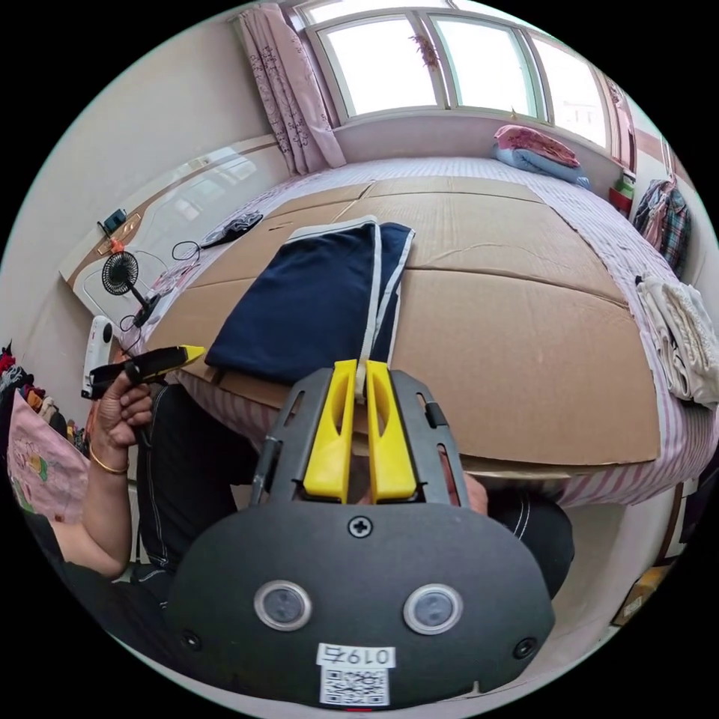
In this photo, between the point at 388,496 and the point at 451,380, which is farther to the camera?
the point at 451,380

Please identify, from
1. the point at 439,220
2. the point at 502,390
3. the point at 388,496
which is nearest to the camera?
the point at 388,496

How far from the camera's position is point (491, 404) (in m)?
0.184

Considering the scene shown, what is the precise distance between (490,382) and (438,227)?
375 mm

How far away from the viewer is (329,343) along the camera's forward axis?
252 millimetres

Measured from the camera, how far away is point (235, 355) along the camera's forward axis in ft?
0.932

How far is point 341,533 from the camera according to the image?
0.042 meters

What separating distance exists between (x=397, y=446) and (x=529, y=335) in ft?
0.808

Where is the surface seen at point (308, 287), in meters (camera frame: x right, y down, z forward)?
(-0.083, -0.126, 0.323)

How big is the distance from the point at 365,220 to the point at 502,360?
0.354m

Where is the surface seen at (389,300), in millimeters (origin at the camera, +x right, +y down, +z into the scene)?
(38, -80, 252)

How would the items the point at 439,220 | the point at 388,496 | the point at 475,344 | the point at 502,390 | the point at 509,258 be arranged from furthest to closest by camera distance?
the point at 439,220, the point at 509,258, the point at 475,344, the point at 502,390, the point at 388,496

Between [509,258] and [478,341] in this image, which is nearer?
[478,341]

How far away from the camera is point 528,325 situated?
21.4 centimetres

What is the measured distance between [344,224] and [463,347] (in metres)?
0.350

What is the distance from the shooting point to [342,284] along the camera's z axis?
301 millimetres

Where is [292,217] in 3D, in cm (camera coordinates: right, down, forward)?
(-26.8, -58.6, 69.2)

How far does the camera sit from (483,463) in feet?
0.530

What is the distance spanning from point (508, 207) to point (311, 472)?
28.99 inches

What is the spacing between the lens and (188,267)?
0.796 metres

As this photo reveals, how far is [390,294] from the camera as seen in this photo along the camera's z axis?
0.838ft

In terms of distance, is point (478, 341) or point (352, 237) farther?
point (352, 237)

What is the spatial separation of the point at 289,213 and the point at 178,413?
88.7 centimetres
